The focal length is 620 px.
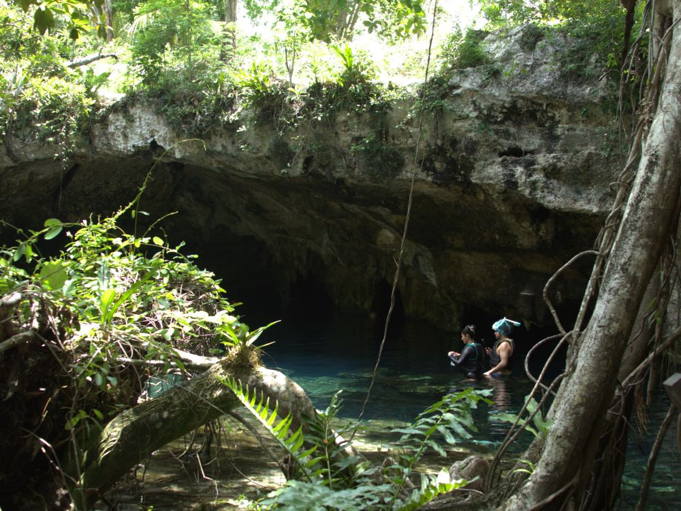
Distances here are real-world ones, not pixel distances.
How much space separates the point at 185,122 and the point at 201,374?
29.1 ft

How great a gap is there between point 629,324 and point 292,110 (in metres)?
8.97

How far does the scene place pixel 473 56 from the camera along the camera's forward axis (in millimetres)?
9523

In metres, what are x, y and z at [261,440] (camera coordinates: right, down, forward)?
(-0.42, 0.98, 3.28)

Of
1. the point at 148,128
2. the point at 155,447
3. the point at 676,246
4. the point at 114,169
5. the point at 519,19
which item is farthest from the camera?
the point at 114,169

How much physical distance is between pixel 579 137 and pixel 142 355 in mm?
7273

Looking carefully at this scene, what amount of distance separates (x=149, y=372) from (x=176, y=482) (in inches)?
54.7

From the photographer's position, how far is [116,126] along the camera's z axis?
12.2m

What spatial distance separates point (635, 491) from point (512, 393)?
4.21 meters

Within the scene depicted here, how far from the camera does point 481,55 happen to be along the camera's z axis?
31.1 feet

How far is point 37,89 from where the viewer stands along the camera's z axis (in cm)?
1202

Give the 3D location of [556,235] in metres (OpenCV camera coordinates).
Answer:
(3.67, -0.34, 10.48)

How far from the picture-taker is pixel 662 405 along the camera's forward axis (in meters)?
8.38

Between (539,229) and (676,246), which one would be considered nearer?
(676,246)

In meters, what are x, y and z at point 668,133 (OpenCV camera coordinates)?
(1.50, -0.56, 2.82)

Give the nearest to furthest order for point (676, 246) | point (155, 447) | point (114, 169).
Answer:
1. point (676, 246)
2. point (155, 447)
3. point (114, 169)

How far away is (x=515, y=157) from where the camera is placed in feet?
31.3

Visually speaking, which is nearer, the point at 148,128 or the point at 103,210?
the point at 148,128

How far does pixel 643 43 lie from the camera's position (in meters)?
7.52

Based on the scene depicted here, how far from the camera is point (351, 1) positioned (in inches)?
455

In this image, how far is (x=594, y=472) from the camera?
10.2ft

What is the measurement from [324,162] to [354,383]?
3.94 m

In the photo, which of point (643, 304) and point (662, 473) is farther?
point (662, 473)
